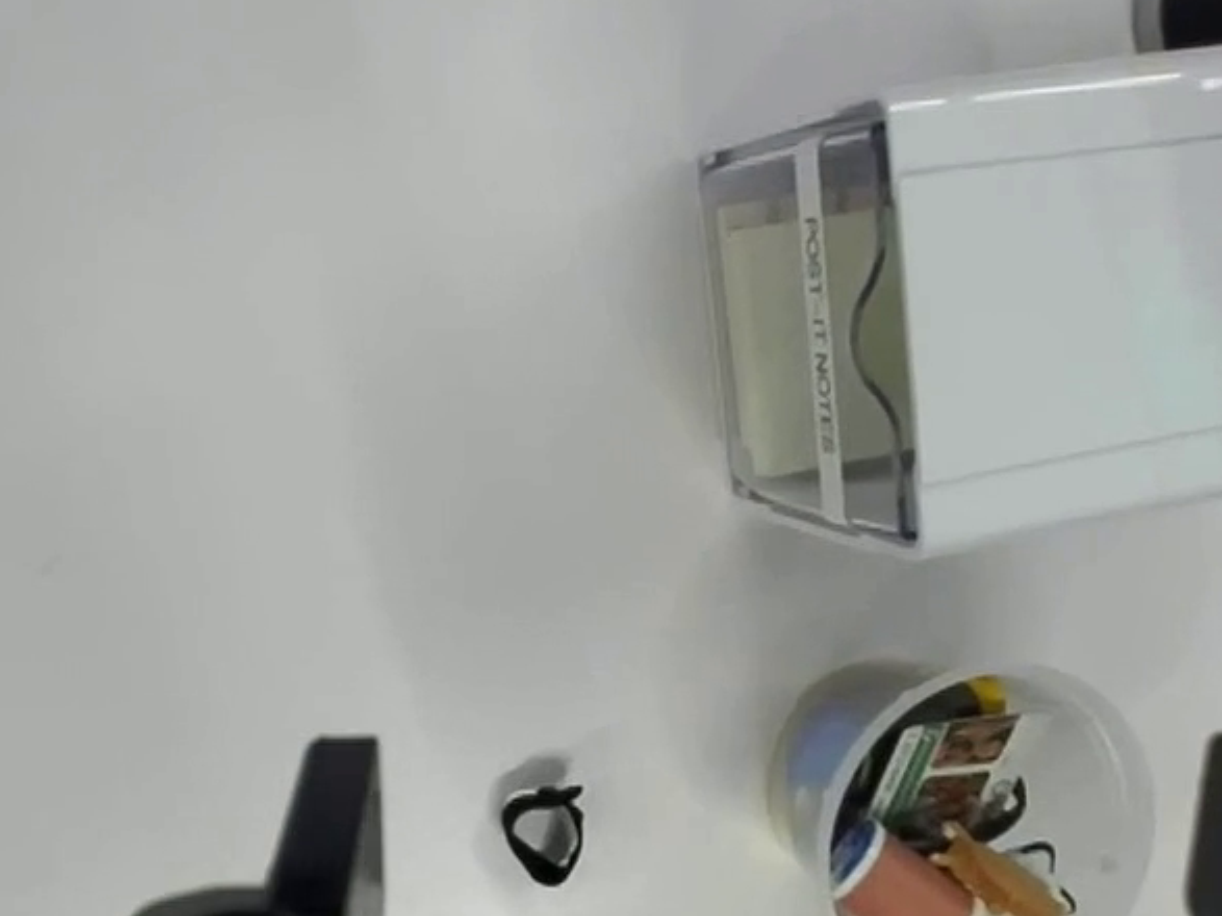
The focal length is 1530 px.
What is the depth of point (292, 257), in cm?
47.2
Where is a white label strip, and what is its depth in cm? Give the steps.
Position in the image: (806, 155)
Endpoints: (806, 140), (833, 523)
Span in pixels = √((833 - 806)² + (523 - 140)²) = 384 px
Physical span ≈ 10.0 cm
Distance = focal length × physical span / span in pixels = 1530 × 10.0 / 384 = 39.8 cm
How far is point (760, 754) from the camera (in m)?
0.54
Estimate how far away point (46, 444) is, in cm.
46.5
